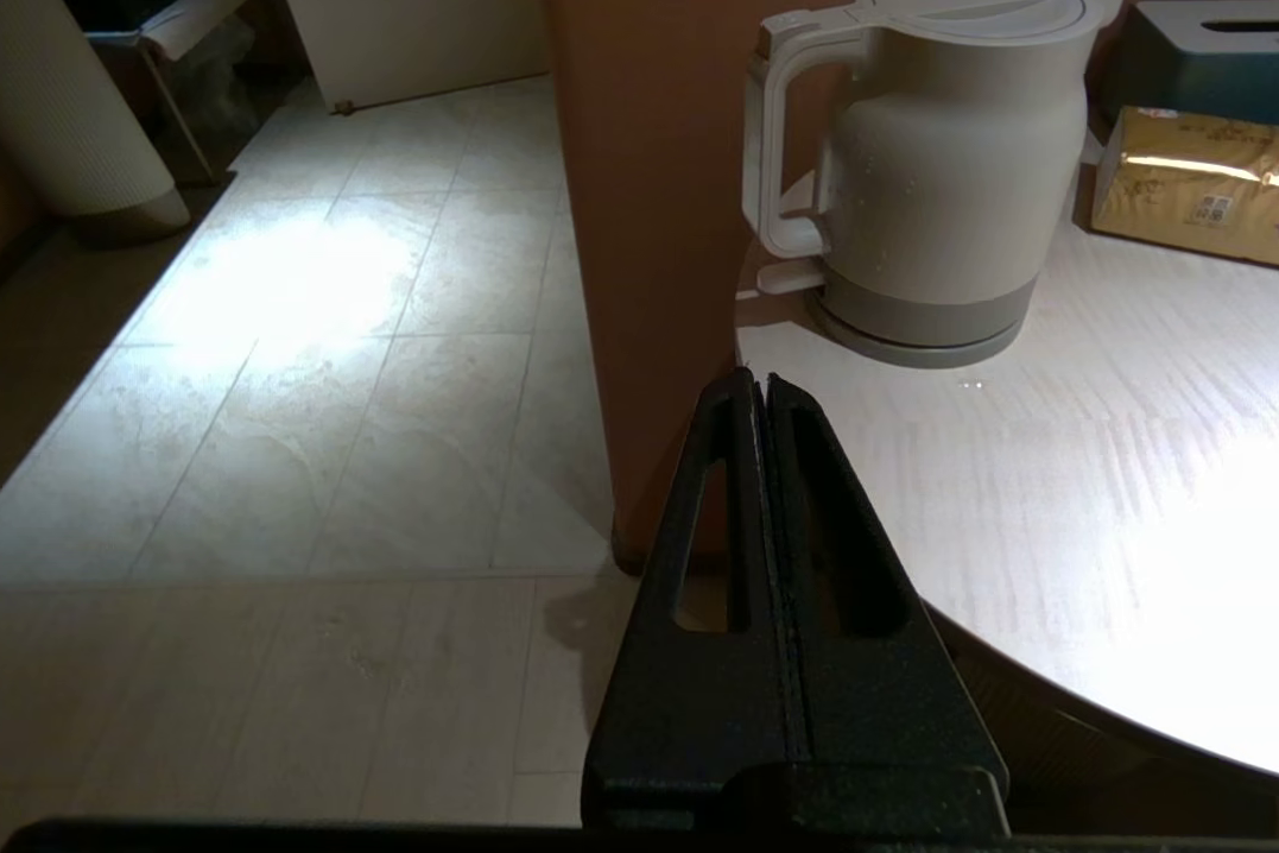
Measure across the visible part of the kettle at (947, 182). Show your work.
True size ≈ 17.1 cm
Edges: (742, 182), (1071, 182)
Size in pixels = 1071 - 742 = 329 px
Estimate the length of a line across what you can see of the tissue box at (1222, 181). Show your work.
True size ≈ 9.1 cm
Edges: (1210, 252), (1233, 120)
Size in pixels = √((1233 - 1210)² + (252 - 120)²) = 134 px
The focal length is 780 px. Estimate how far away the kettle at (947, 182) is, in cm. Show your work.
Distance = focal length · true size / size in pixels = 780 · 17.1 / 329 = 40.5 cm
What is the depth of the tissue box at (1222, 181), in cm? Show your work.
Distance = focal length · true size / size in pixels = 780 · 9.1 / 134 = 53.0 cm
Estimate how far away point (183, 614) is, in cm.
113.8
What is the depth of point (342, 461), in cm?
131.8
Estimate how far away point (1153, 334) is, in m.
0.474
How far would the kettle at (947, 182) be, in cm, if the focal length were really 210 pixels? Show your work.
Distance = focal length · true size / size in pixels = 210 · 17.1 / 329 = 10.9 cm
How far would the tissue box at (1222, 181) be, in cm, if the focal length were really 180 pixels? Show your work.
Distance = focal length · true size / size in pixels = 180 · 9.1 / 134 = 12.2 cm
